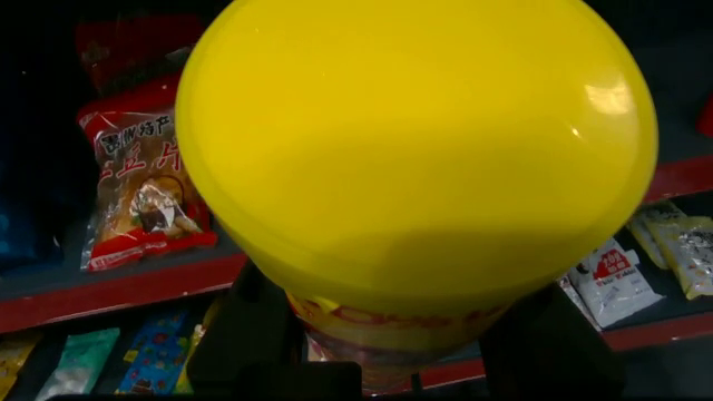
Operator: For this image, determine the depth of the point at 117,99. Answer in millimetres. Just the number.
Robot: 525
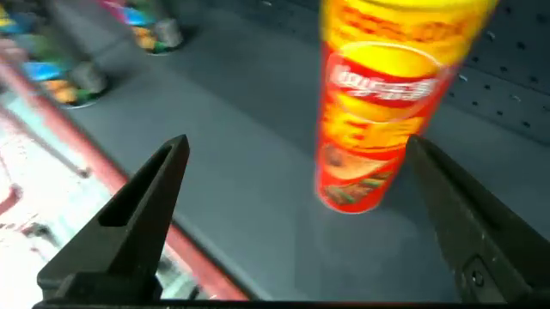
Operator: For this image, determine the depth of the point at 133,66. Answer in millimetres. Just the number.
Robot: 410
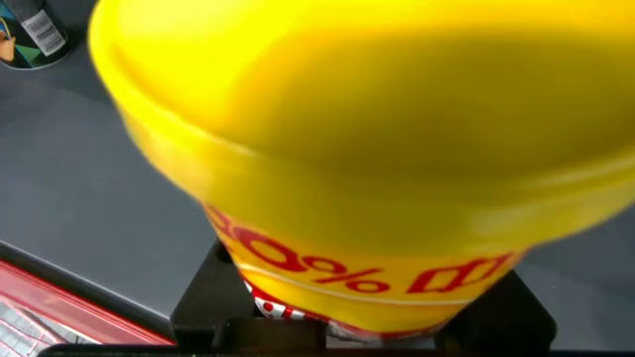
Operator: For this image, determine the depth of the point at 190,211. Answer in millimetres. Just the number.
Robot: 257
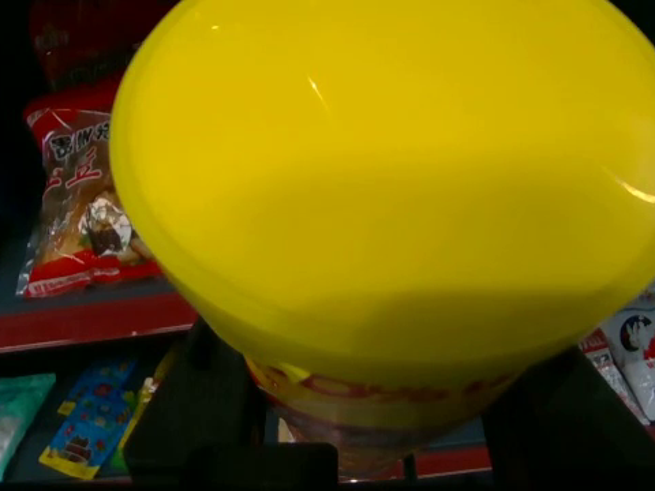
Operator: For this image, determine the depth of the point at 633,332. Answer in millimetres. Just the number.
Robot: 718
